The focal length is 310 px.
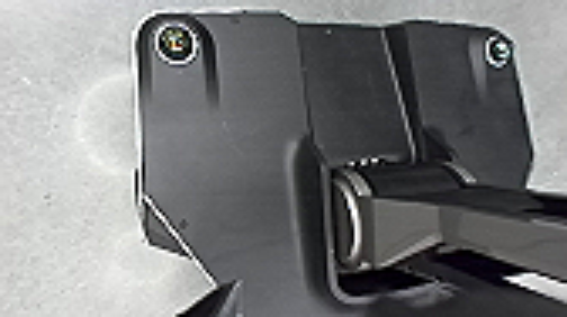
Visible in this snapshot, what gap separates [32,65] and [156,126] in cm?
45.5

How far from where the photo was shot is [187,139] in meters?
0.401

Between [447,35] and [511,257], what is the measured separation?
433 millimetres

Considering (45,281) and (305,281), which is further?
(45,281)

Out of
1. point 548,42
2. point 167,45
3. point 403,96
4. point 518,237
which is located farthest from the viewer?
point 548,42

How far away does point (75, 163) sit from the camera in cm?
65.3

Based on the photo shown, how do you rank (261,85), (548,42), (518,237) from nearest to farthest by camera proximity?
1. (518,237)
2. (261,85)
3. (548,42)

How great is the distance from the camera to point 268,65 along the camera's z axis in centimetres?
43.8

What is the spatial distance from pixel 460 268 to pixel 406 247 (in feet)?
0.162

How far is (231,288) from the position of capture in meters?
0.119

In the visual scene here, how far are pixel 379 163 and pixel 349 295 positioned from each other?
0.205 m

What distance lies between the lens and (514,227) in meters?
0.223

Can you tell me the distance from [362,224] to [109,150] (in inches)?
22.56

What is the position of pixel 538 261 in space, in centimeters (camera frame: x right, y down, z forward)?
(17.7, 7.2, 21.3)

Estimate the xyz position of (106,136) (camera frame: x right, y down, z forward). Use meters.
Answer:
(-0.382, -0.048, 0.660)

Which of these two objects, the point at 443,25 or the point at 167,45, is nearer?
the point at 167,45

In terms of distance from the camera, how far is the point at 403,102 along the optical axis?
520 millimetres

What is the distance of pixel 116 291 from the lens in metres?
0.657

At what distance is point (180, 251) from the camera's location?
41.5 centimetres

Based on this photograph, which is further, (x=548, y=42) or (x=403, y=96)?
(x=548, y=42)

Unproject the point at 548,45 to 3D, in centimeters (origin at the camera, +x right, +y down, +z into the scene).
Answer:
(86.0, -36.8, 99.2)

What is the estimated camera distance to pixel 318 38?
1.692ft

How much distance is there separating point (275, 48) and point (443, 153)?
1.022 ft
